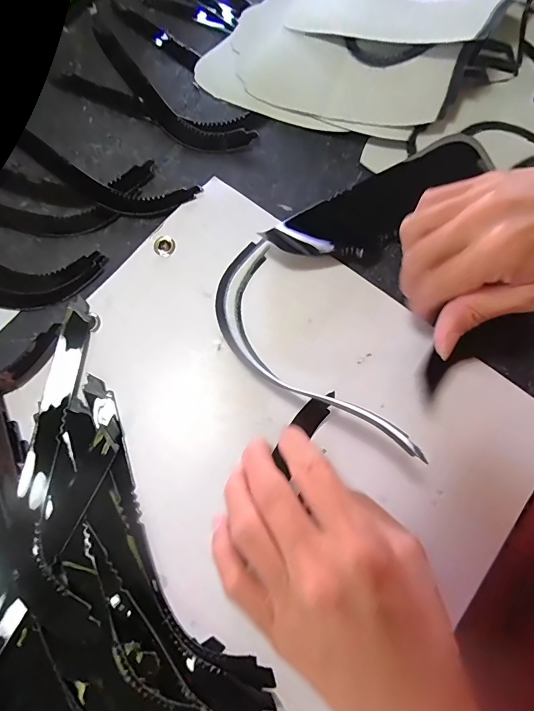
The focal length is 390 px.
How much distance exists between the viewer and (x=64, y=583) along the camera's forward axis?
0.220 meters

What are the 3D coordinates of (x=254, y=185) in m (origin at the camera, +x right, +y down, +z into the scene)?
(-0.010, -0.137, 0.311)

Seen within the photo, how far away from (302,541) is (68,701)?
15.8 cm

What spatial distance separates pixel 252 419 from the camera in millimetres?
259

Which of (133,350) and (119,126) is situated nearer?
(133,350)

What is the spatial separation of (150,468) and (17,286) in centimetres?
17.2

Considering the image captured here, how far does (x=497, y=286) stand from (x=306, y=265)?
13.0 centimetres

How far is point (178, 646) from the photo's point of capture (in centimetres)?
21.2

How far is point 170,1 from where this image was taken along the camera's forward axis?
385mm

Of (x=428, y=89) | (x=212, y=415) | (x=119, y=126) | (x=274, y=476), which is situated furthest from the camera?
(x=119, y=126)

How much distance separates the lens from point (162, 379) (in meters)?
0.268

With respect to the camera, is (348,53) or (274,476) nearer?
(274,476)

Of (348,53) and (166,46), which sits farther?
(166,46)

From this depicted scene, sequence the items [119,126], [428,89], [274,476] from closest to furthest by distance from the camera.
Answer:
[274,476], [428,89], [119,126]

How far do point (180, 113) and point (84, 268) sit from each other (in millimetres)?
164

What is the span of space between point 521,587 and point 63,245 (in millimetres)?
431

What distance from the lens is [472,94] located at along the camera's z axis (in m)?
0.322

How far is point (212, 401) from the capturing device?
0.263 m

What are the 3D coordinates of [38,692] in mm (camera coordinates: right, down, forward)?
(-119, 176, 201)

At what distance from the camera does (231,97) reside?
33.9 cm

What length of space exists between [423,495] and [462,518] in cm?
2.5

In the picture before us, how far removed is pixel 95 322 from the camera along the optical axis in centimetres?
27.7

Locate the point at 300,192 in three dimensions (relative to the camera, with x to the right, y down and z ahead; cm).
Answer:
(2.7, -13.1, 30.9)
